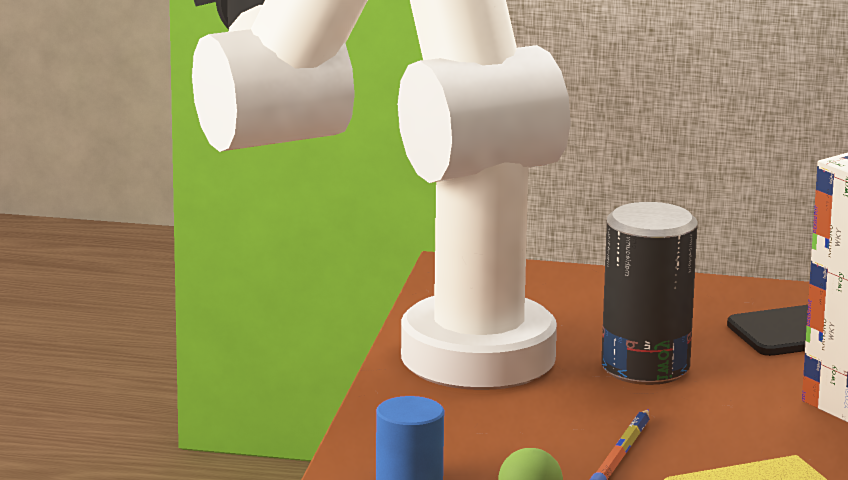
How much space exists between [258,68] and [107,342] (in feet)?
6.662

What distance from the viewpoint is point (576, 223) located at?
95.39 inches

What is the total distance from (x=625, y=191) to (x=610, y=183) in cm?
1.5

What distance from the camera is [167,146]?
4450 mm

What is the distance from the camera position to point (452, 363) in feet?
6.683

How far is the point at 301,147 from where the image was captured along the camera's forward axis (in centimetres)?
352.4

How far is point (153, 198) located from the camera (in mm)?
4486

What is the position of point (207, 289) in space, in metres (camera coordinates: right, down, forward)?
(-0.280, 0.064, 3.618)

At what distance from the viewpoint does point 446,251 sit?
6.693 ft

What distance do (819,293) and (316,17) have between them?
0.419 metres

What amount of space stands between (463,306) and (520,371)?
2.48 inches

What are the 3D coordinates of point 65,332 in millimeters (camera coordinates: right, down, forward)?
(-522, 135, 4080)

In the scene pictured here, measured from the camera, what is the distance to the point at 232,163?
139.74 inches

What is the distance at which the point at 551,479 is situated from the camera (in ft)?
6.031

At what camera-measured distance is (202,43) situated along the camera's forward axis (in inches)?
82.63

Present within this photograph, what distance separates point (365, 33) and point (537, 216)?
1068 millimetres

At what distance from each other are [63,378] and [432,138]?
6.599 ft

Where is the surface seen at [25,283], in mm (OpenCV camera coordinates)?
(-606, 66, 4257)

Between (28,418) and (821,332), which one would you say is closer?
(821,332)

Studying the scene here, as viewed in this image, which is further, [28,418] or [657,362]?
[28,418]

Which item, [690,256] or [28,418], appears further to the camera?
[28,418]
